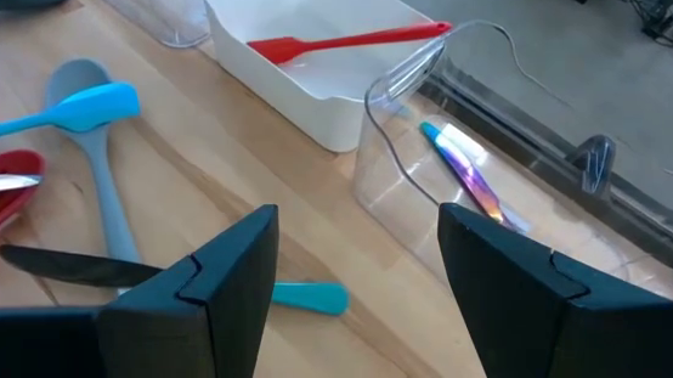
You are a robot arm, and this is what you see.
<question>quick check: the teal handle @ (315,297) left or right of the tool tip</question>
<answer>left</answer>
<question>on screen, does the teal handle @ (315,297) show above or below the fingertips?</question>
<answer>Below.</answer>
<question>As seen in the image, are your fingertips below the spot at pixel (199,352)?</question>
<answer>No.</answer>
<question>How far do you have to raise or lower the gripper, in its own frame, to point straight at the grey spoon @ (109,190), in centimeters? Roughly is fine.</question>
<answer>7 down</answer>
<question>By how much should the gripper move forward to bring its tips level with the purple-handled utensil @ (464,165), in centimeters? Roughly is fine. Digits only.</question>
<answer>25</answer>
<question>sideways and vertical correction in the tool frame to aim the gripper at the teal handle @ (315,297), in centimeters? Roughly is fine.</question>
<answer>2 to the left, 14 down</answer>
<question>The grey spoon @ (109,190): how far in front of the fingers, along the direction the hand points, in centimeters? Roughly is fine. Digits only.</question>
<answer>17</answer>
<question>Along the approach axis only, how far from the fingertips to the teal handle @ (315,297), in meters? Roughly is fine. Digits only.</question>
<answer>0.13</answer>
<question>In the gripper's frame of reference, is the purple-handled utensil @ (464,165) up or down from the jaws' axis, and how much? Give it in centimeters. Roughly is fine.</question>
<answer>8 down</answer>
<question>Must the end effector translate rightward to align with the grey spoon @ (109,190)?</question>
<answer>No.</answer>
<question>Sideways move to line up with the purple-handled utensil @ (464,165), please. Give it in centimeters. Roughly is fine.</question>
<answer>12 to the right</answer>
